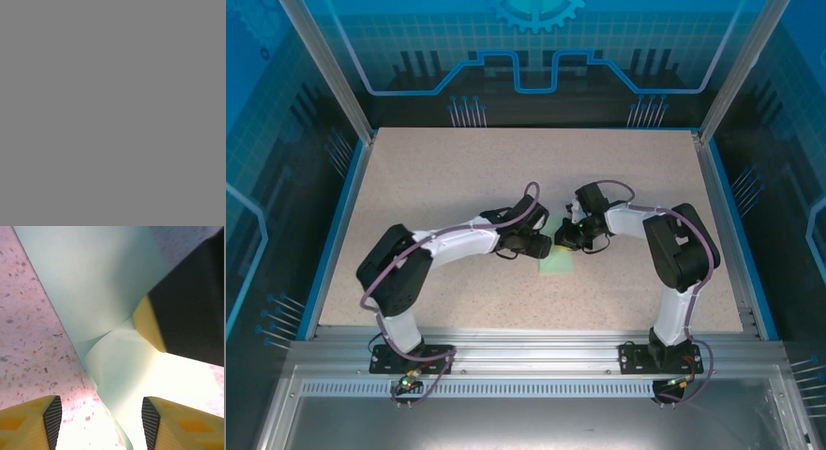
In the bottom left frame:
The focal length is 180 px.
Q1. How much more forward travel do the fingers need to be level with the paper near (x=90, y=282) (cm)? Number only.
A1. 7.1

